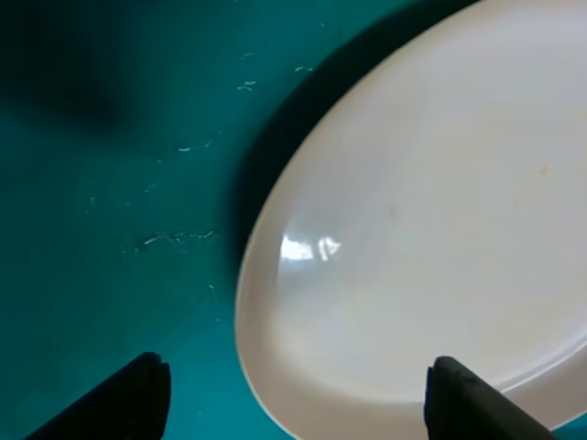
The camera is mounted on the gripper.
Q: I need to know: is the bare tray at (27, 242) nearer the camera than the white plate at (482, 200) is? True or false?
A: True.
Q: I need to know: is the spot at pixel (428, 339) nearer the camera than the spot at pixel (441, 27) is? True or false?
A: False.
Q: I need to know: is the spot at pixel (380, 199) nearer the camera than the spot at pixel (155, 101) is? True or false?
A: False.
